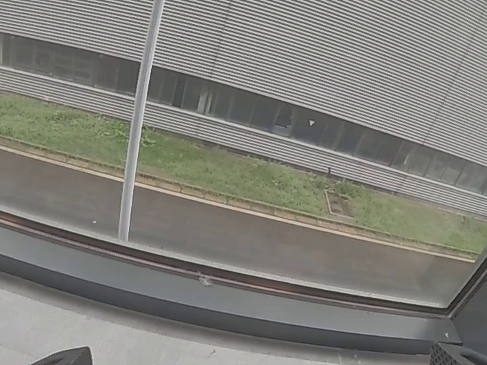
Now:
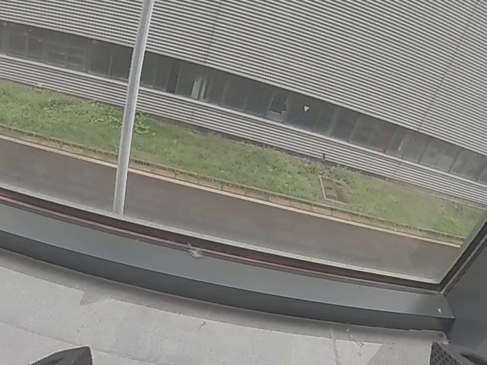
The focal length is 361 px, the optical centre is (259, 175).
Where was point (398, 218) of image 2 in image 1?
[407, 236]
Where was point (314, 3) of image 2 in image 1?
[322, 20]
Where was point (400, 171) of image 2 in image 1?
[409, 188]
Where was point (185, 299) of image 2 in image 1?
[191, 319]
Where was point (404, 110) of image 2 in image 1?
[413, 127]
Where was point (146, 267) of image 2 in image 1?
[152, 287]
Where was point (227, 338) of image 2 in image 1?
[234, 360]
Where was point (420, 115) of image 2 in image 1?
[429, 132]
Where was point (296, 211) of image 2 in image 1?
[304, 230]
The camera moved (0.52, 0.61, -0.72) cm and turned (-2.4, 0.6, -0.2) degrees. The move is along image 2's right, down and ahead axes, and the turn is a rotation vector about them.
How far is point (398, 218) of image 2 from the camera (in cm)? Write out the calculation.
Match in image 1: (407, 236)
Lens distortion: too large to triangulate
Estimated depth ≈ 60.4 cm
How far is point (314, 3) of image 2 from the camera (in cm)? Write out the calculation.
Match in image 1: (322, 20)
Lens distortion: too large to triangulate
Estimated depth ≈ 43.6 cm
